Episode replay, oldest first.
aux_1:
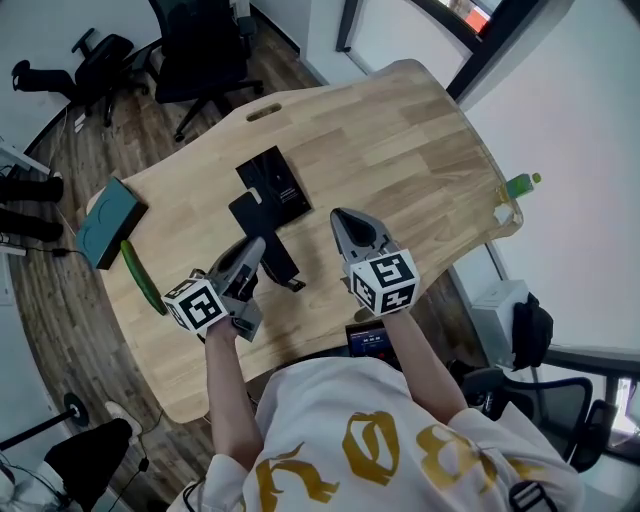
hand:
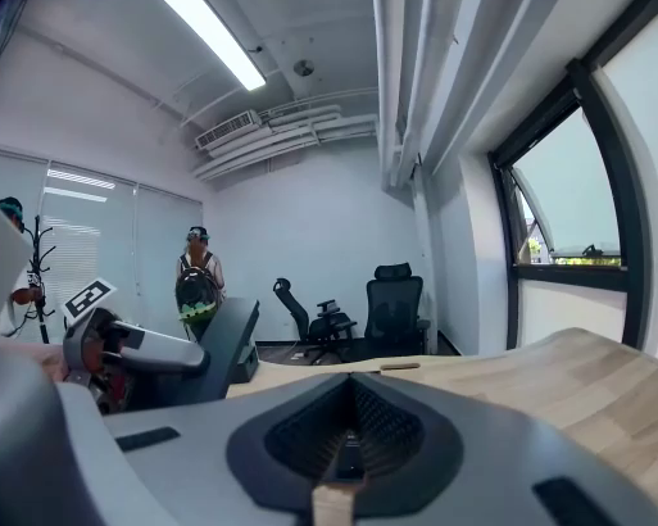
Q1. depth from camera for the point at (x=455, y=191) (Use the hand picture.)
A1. Somewhere near 1.27 m.

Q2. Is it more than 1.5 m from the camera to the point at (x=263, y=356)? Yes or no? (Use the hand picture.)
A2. Yes

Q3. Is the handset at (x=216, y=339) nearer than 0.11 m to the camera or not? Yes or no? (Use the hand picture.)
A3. No

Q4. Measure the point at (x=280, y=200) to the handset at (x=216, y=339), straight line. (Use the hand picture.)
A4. Approximately 2.62 m.

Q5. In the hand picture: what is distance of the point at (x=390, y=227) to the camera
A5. About 2.20 m.

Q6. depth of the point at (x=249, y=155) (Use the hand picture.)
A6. That's 2.33 m.

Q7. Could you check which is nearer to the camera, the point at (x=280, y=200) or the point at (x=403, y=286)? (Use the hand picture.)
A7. Should be the point at (x=403, y=286).

